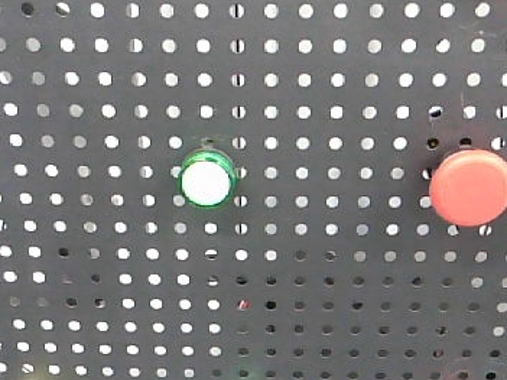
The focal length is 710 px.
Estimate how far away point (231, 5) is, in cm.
32.1
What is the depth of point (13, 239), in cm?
37.9
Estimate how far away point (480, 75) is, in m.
0.33
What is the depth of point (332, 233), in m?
0.37
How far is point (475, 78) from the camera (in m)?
0.34
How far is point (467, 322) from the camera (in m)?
0.39
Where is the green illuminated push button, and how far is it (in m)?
(207, 178), 0.346 m
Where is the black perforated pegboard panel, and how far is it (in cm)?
(174, 237), 37.4 cm
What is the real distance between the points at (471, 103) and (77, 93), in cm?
18.9
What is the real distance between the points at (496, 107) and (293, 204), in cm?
10.9
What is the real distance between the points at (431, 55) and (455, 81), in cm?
1.8
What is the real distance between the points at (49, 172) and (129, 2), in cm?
9.5
